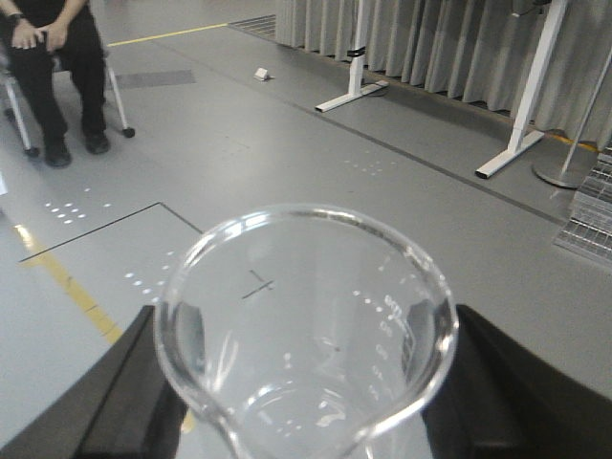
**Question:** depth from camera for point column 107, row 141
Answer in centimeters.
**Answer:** I'd estimate 230.0cm.

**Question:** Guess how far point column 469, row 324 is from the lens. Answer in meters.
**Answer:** Close to 0.107m.

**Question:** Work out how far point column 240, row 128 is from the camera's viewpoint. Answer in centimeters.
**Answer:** 255.6cm.

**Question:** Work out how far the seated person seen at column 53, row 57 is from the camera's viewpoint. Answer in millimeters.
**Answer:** The camera is 2041mm from the seated person seen at column 53, row 57.

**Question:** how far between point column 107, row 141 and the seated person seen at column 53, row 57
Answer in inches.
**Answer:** Straight line: 16.8in.

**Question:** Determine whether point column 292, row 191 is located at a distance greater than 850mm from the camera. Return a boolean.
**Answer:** True

